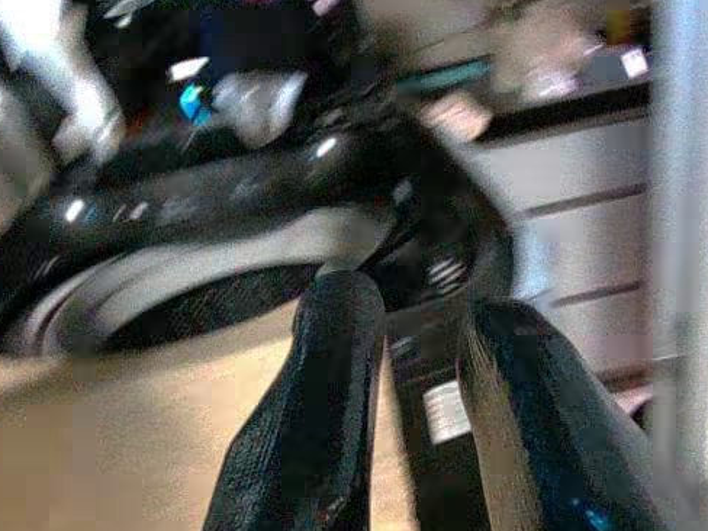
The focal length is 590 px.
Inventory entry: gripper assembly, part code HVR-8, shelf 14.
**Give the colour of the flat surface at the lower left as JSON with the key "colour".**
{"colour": "tan"}

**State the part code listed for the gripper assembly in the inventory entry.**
HVR-8

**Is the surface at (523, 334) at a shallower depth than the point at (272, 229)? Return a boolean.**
True

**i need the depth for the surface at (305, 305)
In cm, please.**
Somewhere near 8.8 centimetres.

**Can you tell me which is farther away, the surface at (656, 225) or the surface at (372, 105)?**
The surface at (372, 105) is farther.

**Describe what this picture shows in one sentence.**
A blurry close-up shows two dark gripper fingers in front of a glossy black object with a curved rim, with a tan surface below and pale drawer-like panels to the right.

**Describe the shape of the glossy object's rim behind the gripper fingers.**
It is curved and rounded.

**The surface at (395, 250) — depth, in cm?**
It's 47.7 centimetres away.

